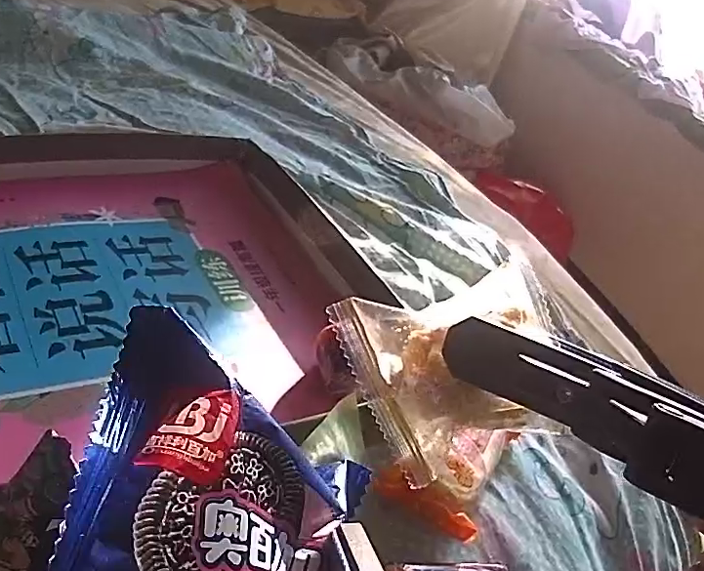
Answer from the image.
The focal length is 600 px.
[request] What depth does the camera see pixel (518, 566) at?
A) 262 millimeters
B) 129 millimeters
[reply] A
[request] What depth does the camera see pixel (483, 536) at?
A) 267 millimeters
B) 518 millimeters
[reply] A
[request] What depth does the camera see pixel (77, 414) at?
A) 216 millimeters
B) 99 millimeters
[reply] A
